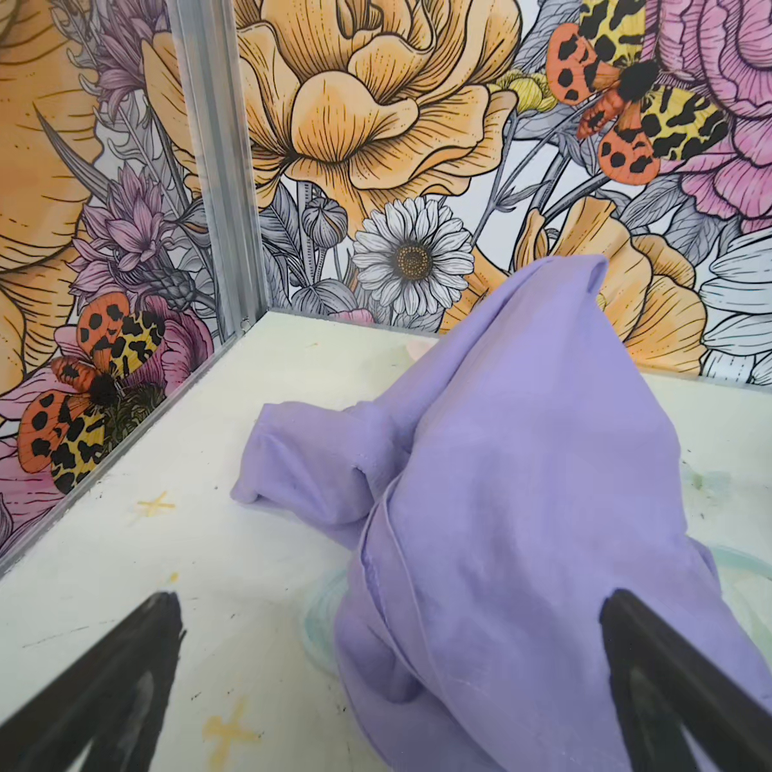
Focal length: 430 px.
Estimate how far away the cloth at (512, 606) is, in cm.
19.0
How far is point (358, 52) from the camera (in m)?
0.376
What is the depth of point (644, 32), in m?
0.325
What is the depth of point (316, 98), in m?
0.403
